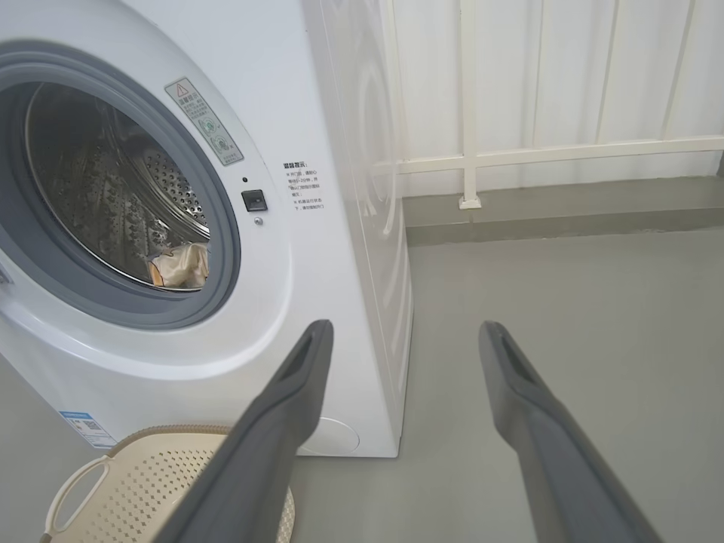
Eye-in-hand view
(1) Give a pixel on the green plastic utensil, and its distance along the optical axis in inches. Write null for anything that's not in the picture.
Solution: null
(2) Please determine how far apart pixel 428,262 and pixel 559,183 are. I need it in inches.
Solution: 23.6 inches
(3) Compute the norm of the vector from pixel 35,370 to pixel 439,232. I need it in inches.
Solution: 40.1 inches
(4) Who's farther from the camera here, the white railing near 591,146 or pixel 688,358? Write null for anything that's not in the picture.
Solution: The white railing near 591,146
